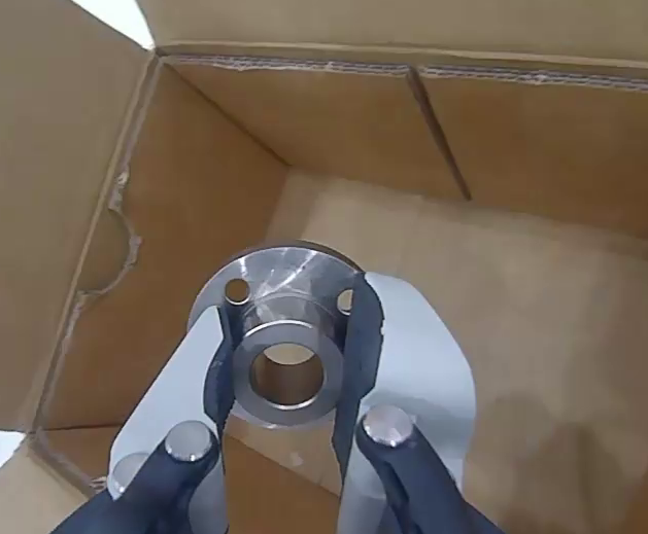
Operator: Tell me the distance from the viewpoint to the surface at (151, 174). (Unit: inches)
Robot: 11.2 inches.
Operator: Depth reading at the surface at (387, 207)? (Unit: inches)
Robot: 14.2 inches.
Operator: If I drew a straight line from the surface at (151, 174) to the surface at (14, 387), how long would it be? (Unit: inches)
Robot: 5.5 inches.
